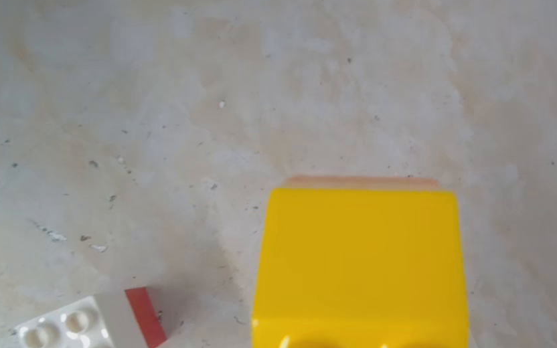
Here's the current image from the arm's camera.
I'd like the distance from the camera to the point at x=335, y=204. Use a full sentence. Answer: The point at x=335, y=204 is at a depth of 7.7 cm.
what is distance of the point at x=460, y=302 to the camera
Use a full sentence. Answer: From the viewpoint of this photo, the point at x=460, y=302 is 6.2 cm away.
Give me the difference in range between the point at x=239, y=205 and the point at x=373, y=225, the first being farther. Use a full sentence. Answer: In this image, the point at x=239, y=205 is behind the point at x=373, y=225 by roughly 20.1 cm.
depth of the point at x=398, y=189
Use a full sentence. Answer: The point at x=398, y=189 lies at roughly 8.4 cm from the camera.
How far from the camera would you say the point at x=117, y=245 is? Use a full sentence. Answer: The point at x=117, y=245 lies at roughly 27.1 cm from the camera.
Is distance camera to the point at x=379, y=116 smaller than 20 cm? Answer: no
